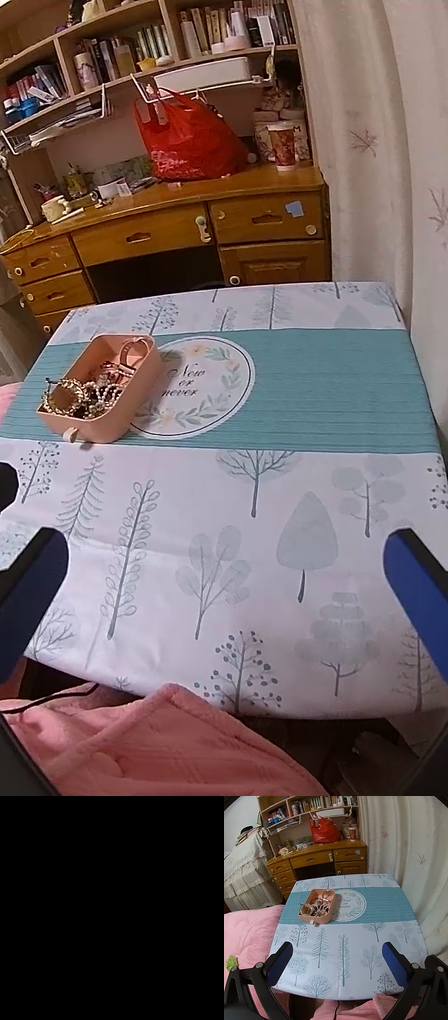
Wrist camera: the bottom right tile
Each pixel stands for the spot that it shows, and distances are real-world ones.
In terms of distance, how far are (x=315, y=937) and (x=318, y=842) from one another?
1.131 meters

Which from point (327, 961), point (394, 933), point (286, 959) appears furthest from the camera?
point (394, 933)

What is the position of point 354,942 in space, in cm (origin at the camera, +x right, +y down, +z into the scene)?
(6.7, 12.6, 37.0)

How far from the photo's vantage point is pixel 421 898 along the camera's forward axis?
34.9 centimetres

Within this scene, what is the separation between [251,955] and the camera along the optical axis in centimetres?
49.8

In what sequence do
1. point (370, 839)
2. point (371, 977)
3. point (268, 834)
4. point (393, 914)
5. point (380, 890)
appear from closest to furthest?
point (371, 977)
point (393, 914)
point (380, 890)
point (370, 839)
point (268, 834)

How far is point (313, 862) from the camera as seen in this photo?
1074mm

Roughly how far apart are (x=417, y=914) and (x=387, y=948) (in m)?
0.453

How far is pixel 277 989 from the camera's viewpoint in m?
0.270

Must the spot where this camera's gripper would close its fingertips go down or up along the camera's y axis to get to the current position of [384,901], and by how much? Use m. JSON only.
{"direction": "up", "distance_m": 0.076}

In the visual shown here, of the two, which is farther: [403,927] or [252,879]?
[252,879]

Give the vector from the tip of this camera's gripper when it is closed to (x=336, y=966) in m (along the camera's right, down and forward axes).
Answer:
(-0.001, 0.155, 0.192)

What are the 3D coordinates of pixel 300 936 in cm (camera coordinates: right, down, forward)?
(-14.8, 11.9, 41.5)

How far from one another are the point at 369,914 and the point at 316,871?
130.1 centimetres

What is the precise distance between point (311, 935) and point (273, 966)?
1.170 ft

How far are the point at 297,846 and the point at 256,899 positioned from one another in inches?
39.30

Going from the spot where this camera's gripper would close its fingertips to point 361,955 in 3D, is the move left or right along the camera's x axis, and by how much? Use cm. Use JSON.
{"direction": "right", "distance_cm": 9.0}

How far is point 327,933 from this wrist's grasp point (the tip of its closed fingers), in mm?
290

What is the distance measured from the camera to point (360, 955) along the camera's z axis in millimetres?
335

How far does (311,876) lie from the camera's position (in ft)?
5.102

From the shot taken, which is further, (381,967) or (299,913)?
(299,913)

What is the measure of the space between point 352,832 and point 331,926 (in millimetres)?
1096

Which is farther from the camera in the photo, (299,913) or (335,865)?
(335,865)

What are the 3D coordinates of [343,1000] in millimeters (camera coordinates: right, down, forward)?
(24, 305, 250)

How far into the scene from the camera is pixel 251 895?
1233 mm

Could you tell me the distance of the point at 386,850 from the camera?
2.054ft

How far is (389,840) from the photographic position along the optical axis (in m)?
0.545
